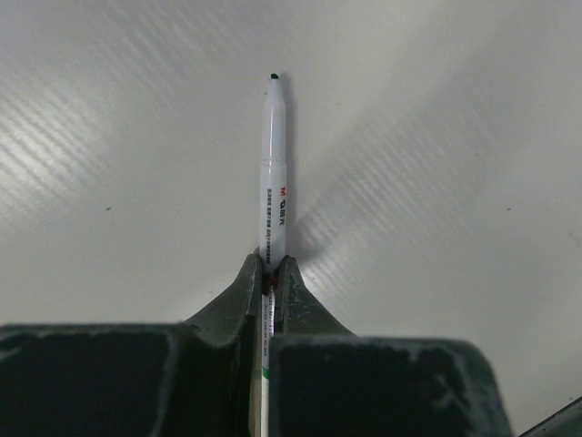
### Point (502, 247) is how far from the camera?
0.158 meters

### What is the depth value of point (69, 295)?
0.147 meters

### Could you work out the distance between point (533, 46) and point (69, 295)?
0.205 meters

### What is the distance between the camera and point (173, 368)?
0.034 meters

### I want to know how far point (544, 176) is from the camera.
0.148 meters

